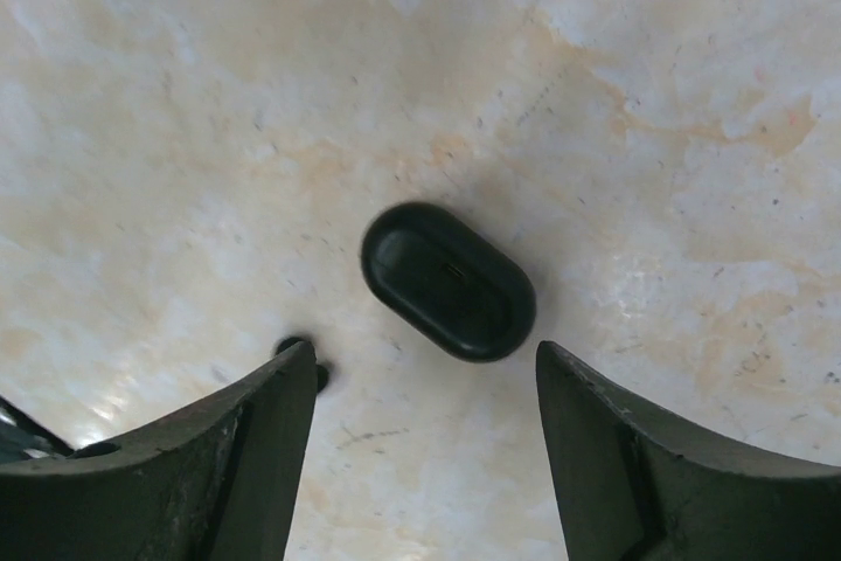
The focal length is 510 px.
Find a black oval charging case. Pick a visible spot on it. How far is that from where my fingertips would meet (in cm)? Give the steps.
Where the fingertips would meet: at (426, 354), depth ≈ 14.9 cm
Black oval charging case: at (444, 279), depth ≈ 17.2 cm
Forward = object depth - fingertip depth = 17.2 - 14.9 = 2.3 cm
Right of the fingertips ≈ 0.6 cm
Down from the fingertips ≈ -2.2 cm
Distance = √(forward² + right² + down²) = √(2.3² + 0.6² + (-2.2)²) = 3.2 cm
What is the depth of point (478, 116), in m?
0.178
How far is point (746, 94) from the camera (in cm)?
16.4
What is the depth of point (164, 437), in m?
0.080
